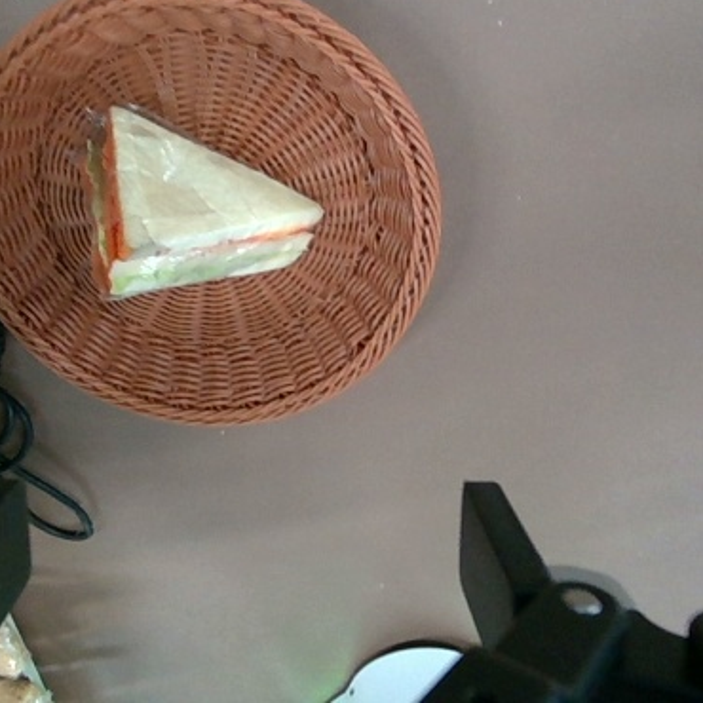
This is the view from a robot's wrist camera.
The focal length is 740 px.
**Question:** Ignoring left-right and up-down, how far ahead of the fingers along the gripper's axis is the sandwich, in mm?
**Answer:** 237mm

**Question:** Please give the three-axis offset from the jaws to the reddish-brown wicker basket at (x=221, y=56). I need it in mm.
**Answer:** left 36mm, up 124mm and forward 303mm

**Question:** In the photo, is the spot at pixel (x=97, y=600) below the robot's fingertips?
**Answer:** yes

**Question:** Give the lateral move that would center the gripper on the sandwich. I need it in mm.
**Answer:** left 51mm

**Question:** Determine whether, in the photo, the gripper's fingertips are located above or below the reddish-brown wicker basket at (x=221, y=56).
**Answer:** below

